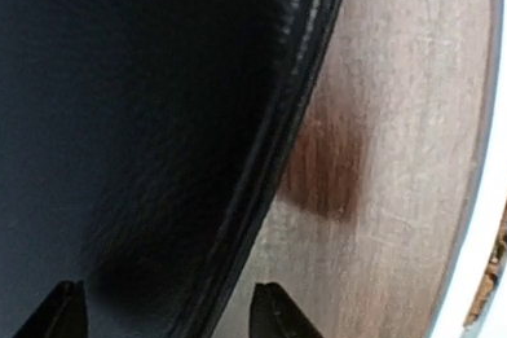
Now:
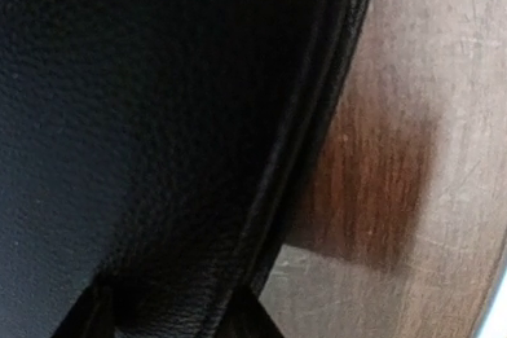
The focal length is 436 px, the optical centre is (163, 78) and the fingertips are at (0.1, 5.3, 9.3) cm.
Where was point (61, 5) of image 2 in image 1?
out of view
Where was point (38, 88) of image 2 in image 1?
[51, 72]
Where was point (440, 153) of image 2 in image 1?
[400, 136]
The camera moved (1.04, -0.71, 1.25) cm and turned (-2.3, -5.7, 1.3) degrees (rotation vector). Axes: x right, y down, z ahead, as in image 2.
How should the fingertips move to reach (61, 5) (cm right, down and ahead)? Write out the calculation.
Match in image 1: out of view, so can't triangulate
Depth by eye ≈ 8.4 cm
Right of the camera = (x − centre x) × depth ÷ focal length = (61 − 163) × 8.4 ÷ 436 = -2.0 cm
Down from the camera = (y − centre y) × depth ÷ focal length = (5 − 78) × 8.4 ÷ 436 = -1.4 cm
Offset = (right, down, depth) − fingertips = (-2.0, -1.4, 8.4) − (0.1, 5.3, 9.3) = (-2.1, -6.7, -0.9) cm
Between the fingers? no
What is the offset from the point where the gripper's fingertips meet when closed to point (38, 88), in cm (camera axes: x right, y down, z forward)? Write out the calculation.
Match in image 1: (51, 72)
Lens distortion: small
With the camera's turn undone = (51, 72) rotated by (2.3, 5.7, -1.3) degrees = (96, 57)
Disparity in x = 96 − 38 = 58 px
Pixels from centre = 96 − 163 = -67 px
Depth = (focal length × move right − pixels from centre × move ahead) ÷ disparity = (436 × 1.04 − (-67) × 1.25) ÷ 58 = (453.44 − (-83.75)) ÷ 58 = 537.19 ÷ 58 = 9.3 cm
Right of the camera = (x − centre x) × depth ÷ focal length = (38 − 163) × 9.3 ÷ 436 = -2.7 cm
Down from the camera = (y − centre y) × depth ÷ focal length = (88 − 78) × 9.3 ÷ 436 = 0.2 cm
Offset = (right, down, depth) − fingertips = (-2.7, 0.2, 9.3) − (0.1, 5.3, 9.3) = (-2.8, -5.1, 0.0) cm
Between the fingers? no
